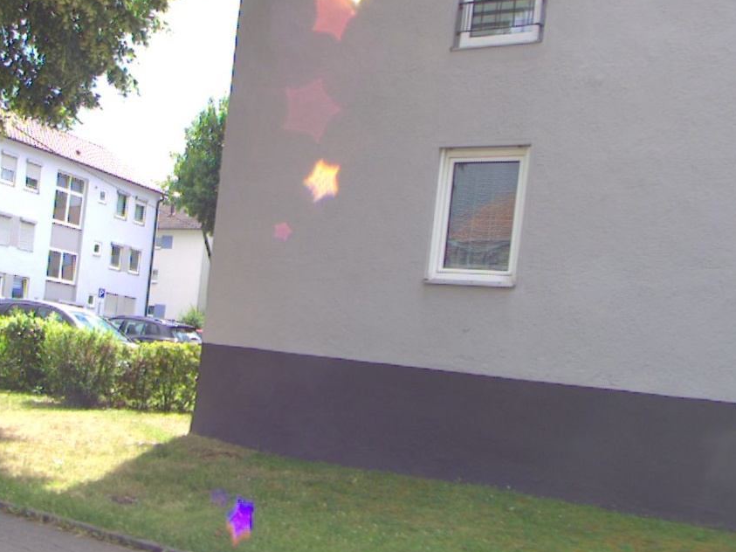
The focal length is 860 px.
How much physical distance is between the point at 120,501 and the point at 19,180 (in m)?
34.9

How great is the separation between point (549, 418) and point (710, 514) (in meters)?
1.62

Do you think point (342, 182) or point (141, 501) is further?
point (342, 182)

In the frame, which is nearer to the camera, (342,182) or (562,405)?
(562,405)

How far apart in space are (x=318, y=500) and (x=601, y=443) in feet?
9.39

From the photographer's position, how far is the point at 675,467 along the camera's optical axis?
8.24 metres

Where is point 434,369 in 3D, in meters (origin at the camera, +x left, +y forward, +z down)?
(-0.69, 9.35, 0.96)

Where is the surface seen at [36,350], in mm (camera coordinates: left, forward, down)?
(5606, 13948, 1183)

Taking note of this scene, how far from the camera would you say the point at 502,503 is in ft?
26.1

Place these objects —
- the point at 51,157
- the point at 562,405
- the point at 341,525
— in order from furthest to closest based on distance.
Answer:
the point at 51,157 → the point at 562,405 → the point at 341,525

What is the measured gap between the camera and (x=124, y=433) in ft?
31.8

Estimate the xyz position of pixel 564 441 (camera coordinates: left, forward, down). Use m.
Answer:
(-1.90, 8.69, 1.57)

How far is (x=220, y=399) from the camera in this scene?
10430mm

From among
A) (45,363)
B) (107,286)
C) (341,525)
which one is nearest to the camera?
(341,525)

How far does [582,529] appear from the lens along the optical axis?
718cm

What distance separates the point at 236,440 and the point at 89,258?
35.0m

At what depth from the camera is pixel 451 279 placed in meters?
9.51

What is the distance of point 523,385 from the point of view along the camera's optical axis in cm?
894

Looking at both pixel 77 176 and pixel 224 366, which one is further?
pixel 77 176

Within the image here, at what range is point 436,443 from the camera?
9.21 meters

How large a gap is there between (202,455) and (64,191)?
35.3 metres

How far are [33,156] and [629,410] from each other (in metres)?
36.3

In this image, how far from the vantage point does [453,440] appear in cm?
914
